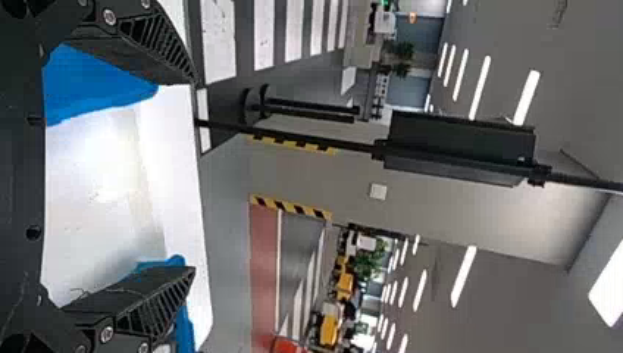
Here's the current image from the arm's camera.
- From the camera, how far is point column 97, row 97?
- Roughly 394 millimetres.
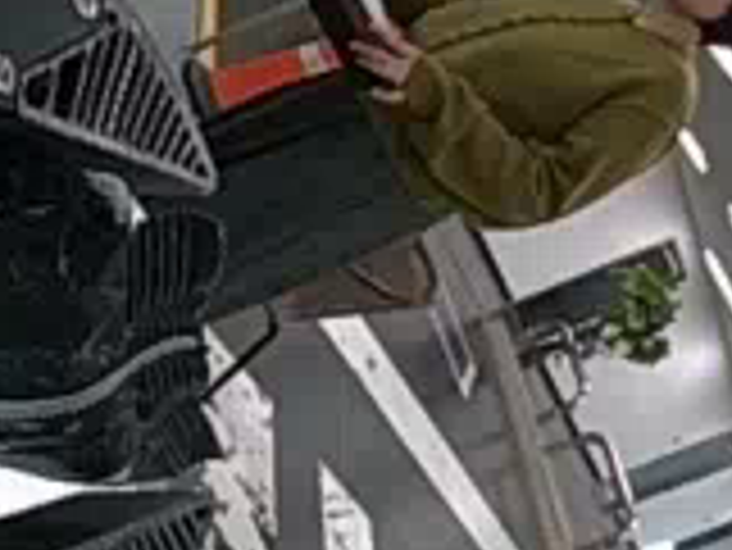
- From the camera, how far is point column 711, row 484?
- Roughly 8657 millimetres.
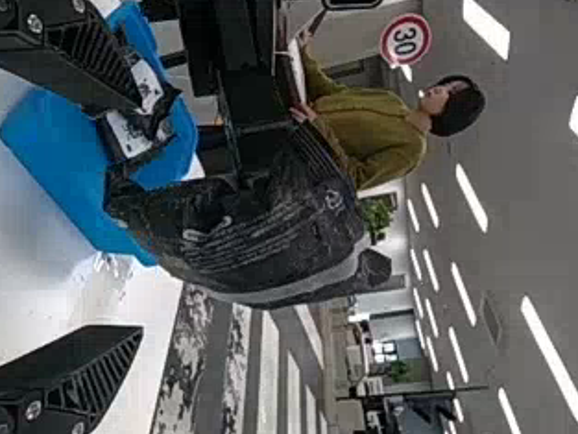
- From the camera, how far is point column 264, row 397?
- Roughly 3447 millimetres.
